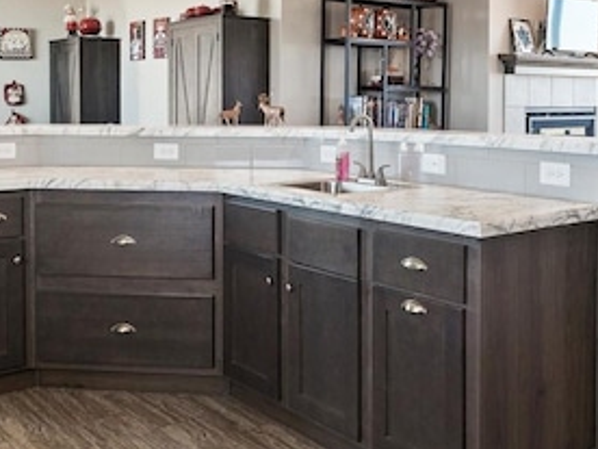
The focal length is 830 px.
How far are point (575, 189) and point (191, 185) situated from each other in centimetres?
153

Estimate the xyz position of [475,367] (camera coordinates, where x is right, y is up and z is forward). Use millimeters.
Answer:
(519, -411, 2503)

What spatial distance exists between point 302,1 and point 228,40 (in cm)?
61

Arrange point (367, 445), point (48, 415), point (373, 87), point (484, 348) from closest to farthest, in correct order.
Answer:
point (484, 348) < point (367, 445) < point (48, 415) < point (373, 87)

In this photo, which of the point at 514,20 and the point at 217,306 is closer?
the point at 217,306

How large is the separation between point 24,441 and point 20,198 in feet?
3.25

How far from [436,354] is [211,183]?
1.30 metres

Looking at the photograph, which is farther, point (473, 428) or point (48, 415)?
point (48, 415)

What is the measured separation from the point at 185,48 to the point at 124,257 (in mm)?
3071

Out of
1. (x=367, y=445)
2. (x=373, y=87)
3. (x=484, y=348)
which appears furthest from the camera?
(x=373, y=87)

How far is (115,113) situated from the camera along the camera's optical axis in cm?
803

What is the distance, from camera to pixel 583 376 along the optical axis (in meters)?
2.81

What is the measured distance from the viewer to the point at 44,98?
847 cm

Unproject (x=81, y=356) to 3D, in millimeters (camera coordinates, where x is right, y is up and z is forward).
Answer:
(-934, -555, 3734)

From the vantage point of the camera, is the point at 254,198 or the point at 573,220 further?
the point at 254,198

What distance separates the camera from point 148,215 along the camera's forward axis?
3.57m

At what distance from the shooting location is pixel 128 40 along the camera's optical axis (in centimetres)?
769

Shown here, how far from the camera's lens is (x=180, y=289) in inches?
142

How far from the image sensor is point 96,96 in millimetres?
7852

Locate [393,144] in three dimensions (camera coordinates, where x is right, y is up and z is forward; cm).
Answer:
(41, 35, 361)

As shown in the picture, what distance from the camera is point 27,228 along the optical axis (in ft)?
11.9

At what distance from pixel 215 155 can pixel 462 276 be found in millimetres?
1863

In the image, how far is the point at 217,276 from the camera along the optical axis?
11.7 ft
